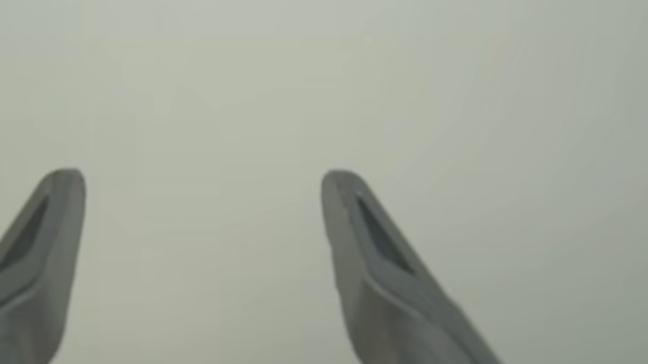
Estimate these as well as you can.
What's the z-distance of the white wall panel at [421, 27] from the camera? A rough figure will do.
523 mm.
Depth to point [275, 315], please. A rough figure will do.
659 mm.
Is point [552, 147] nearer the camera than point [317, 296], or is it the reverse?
Point [552, 147].
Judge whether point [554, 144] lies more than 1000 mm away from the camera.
No.
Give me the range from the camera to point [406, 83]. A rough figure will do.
543 mm.
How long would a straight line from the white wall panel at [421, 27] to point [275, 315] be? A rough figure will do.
329 mm.
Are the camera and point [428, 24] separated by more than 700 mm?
No.
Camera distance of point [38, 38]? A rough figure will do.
576 mm.
